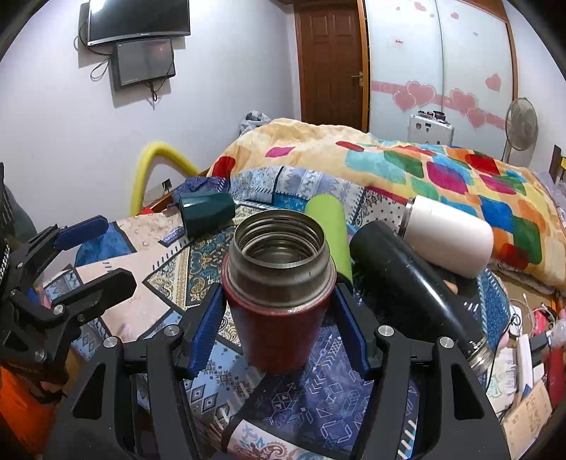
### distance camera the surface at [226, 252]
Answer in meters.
0.311 meters

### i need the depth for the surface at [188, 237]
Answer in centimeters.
32.6 centimeters

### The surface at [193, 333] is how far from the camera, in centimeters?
7.0 centimeters

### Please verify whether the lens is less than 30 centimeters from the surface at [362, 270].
Yes

